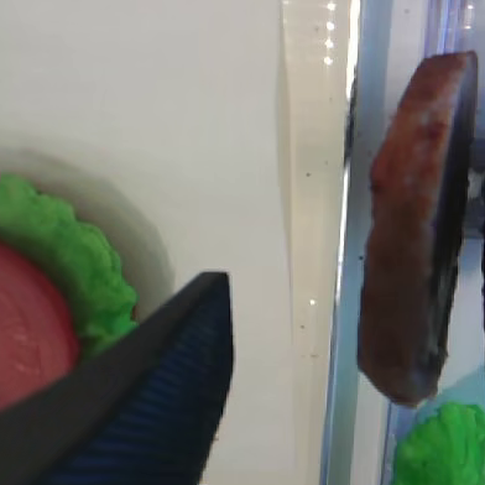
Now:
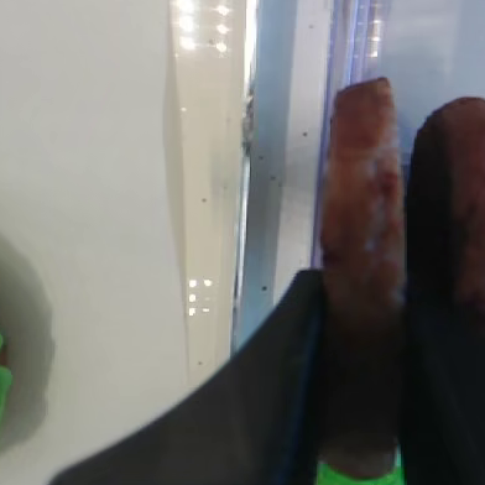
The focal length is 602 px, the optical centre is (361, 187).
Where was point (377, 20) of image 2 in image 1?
[469, 4]
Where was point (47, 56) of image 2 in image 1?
[177, 47]
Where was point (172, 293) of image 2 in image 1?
[279, 261]
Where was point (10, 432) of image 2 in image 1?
hidden
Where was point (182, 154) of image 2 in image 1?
[290, 132]
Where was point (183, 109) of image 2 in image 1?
[292, 91]
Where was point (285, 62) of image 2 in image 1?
[382, 45]
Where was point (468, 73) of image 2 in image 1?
out of view
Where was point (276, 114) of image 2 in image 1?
[374, 94]
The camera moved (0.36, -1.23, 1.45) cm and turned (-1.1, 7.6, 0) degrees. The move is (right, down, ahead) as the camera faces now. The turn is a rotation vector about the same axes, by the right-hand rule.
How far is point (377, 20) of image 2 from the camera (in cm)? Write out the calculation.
Same point in image 1: (469, 4)
Lens distortion: small
Corrected for the turn = (469, 4) rotated by (1.1, -7.6, 0) degrees = (388, -6)
Shift in y = -6 - 20 = -26 px
Pixels from centre = -6 - 187 = -193 px
Depth = (focal length × move down - pixels from centre × move ahead) / shift = (602 × (-1.23) - (-193) × 1.45) / (-26) = (-740.46 - (-279.85)) / (-26) = -460.61 / (-26) = 17.7 cm
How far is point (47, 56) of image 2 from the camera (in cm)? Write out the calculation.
Same point in image 1: (177, 47)
Lens distortion: small
Corrected for the turn = (177, 47) rotated by (1.1, -7.6, 0) degrees = (84, 27)
Shift in x = 84 - 47 = 37 px
Pixels from centre = 84 - 361 = -277 px
Depth = (focal length × move right - pixels from centre × move ahead) / shift = (602 × 0.36 - (-277) × 1.45) / 37 = (216.72 - (-401.65)) / 37 = 618.37 / 37 = 16.7 cm
